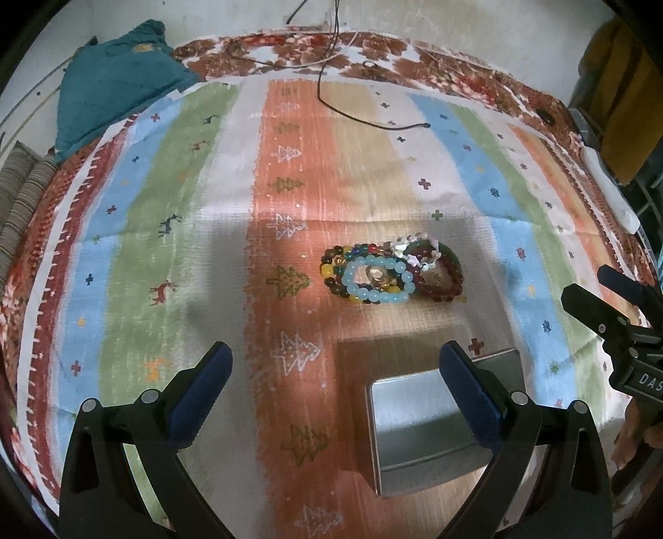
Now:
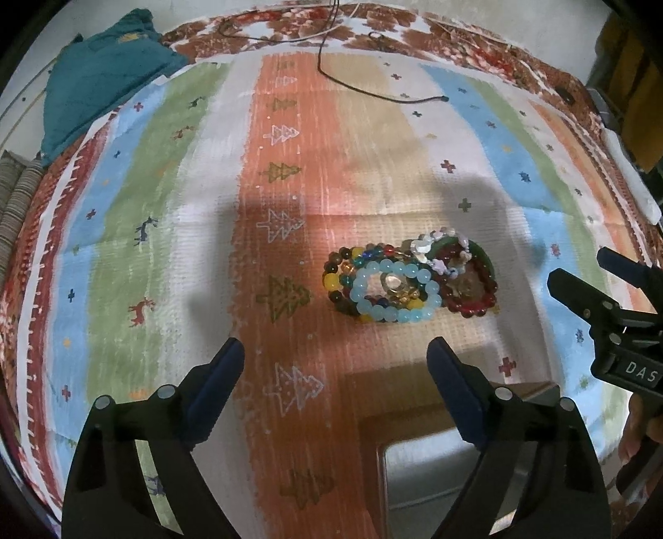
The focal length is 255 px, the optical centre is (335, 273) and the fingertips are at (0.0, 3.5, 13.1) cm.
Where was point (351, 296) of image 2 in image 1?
[343, 281]
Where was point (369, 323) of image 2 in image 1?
[356, 303]
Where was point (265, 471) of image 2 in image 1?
[268, 426]
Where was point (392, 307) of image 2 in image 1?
[375, 290]
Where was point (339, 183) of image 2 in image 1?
[334, 195]
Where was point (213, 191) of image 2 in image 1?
[231, 197]
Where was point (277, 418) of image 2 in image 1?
[281, 377]
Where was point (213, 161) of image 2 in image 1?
[229, 172]
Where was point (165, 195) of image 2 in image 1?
[188, 197]
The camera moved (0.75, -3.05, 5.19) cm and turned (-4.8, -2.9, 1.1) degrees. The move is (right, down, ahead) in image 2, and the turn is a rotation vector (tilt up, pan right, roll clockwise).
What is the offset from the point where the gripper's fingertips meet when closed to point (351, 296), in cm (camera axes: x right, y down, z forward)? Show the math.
Same point in image 1: (343, 281)
Lens distortion: small
With the camera's turn undone = (343, 281) rotated by (4.8, 2.9, -1.1) degrees = (356, 259)
Shift in y = 259 − 296 = -37 px
Pixels from centre = 259 − 273 = -14 px
Depth = (focal length × move down − pixels from centre × move ahead) / shift = (255 × (-3.05) − (-14) × 5.19) / (-37) = (-777.75 − (-72.66)) / (-37) = -705.09 / (-37) = 19.1 cm
Right of the camera = (x − centre x) × depth / focal length = (351 − 335) × 19.1 / 255 = 1.2 cm
Down from the camera = (y − centre y) × depth / focal length = (296 − 273) × 19.1 / 255 = 1.7 cm
Offset = (right, down, depth) − fingertips = (1.2, 1.7, 19.1) − (0.0, 3.5, 13.1) = (1.2, -1.8, 6.0) cm
Between the fingers? no
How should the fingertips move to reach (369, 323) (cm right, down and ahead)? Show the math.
Same point in image 1: (356, 303)
Lens distortion: small
With the camera's turn undone = (356, 303) rotated by (4.8, 2.9, -1.1) degrees = (369, 281)
Shift in y = 281 − 323 = -42 px
Pixels from centre = 281 − 273 = 8 px
Depth = (focal length × move down − pixels from centre × move ahead) / shift = (255 × (-3.05) − 8 × 5.19) / (-42) = (-777.75 − 41.52) / (-42) = -819.27 / (-42) = 19.5 cm
Right of the camera = (x − centre x) × depth / focal length = (369 − 335) × 19.5 / 255 = 2.6 cm
Down from the camera = (y − centre y) × depth / focal length = (323 − 273) × 19.5 / 255 = 3.8 cm
Offset = (right, down, depth) − fingertips = (2.6, 3.8, 19.5) − (0.0, 3.5, 13.1) = (2.6, 0.3, 6.4) cm
Between the fingers? no
